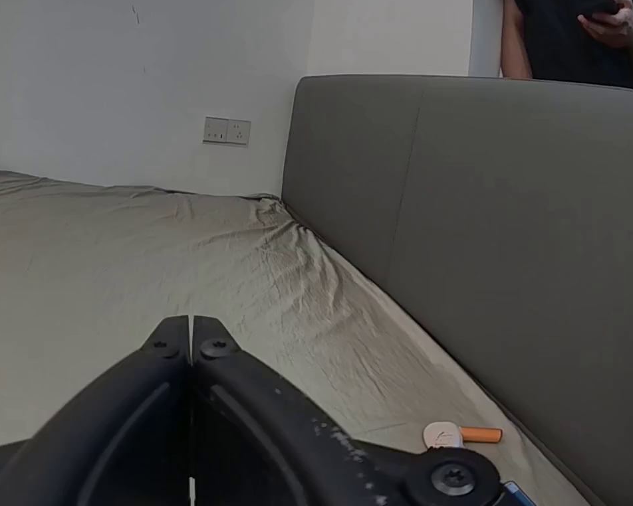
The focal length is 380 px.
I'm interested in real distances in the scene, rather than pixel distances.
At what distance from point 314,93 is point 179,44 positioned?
20.19 inches

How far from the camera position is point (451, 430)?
1.614ft

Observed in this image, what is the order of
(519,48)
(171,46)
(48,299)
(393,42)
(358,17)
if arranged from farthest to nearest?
(171,46) > (358,17) > (393,42) > (519,48) > (48,299)

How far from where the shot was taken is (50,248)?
27.97 inches

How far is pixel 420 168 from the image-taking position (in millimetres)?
750

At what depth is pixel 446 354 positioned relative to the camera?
69.3 centimetres

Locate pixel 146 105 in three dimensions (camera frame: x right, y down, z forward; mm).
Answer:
(-585, -512, 1148)

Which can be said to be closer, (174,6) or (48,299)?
(48,299)

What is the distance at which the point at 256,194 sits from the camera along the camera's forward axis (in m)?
1.463

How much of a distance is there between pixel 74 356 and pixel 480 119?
0.748 m

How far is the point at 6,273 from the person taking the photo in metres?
0.566

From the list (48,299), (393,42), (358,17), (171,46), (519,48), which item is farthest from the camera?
(171,46)

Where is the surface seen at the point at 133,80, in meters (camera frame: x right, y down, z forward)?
(-0.617, -0.590, 1.092)

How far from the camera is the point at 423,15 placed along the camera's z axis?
767 millimetres

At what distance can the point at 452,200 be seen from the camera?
67.6 centimetres

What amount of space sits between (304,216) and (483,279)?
29.31 inches

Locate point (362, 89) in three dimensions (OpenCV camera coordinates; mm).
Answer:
(137, -411, 924)

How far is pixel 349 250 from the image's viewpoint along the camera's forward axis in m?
1.004

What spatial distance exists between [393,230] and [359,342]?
0.261 m

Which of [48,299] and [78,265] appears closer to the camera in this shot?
[48,299]

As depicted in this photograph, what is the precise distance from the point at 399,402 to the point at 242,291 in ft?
1.279

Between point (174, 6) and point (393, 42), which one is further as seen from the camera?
point (174, 6)

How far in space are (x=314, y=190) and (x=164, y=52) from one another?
2.341 ft
